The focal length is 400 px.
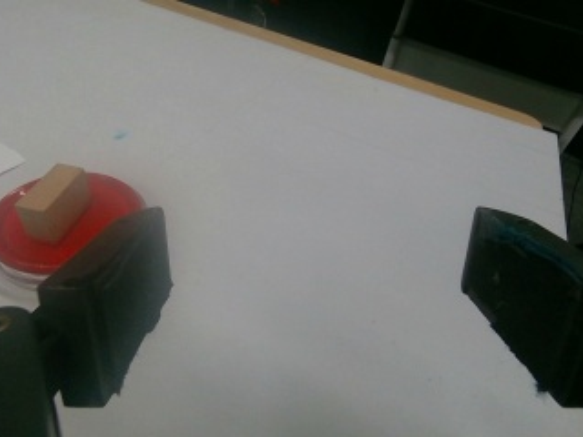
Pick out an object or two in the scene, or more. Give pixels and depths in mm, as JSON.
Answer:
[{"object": "shallow red dish", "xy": [17, 246], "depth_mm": 190}, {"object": "small tan wooden block", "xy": [51, 201], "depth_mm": 183}]

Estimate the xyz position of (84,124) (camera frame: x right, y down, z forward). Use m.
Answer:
(-0.158, -0.072, 0.299)

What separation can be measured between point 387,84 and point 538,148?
170 mm

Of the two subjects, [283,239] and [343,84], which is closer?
[283,239]

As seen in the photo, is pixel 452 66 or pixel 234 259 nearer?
pixel 234 259

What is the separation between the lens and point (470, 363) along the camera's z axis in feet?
0.662

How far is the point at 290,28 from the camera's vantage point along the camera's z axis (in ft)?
6.010

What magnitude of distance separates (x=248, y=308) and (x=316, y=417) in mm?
61

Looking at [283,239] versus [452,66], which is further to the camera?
[452,66]

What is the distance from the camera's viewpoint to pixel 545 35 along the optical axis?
1.395 metres

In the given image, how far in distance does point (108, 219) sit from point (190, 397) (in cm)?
10.5

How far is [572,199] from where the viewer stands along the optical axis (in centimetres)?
170.8

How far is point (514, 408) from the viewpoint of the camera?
188mm

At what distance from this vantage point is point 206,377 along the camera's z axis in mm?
173

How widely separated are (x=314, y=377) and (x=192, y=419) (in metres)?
0.056

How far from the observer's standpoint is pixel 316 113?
374mm

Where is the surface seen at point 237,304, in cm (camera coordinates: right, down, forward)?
(-2.8, 4.5, 20.4)

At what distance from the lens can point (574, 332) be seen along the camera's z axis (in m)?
0.068
